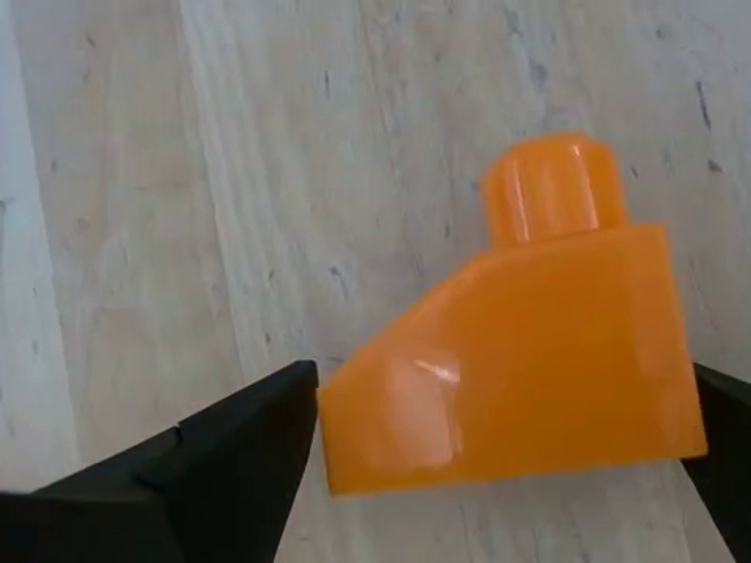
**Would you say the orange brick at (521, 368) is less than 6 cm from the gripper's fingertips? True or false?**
True.

